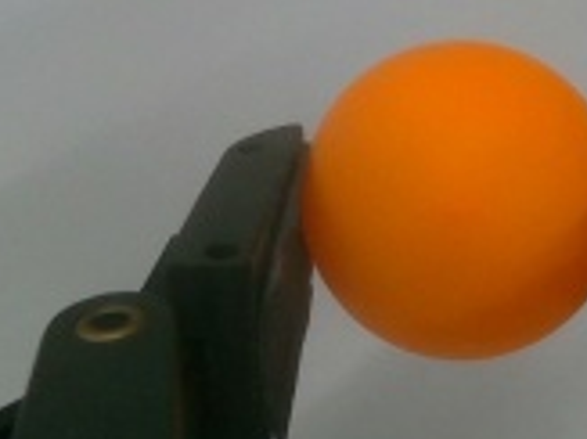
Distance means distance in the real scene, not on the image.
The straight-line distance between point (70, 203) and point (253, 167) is 0.111 m.
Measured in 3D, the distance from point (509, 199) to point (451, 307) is 0.012 m.
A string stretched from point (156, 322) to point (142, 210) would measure 0.125 m.
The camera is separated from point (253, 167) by 0.093 m.
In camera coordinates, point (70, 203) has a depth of 0.193 m.
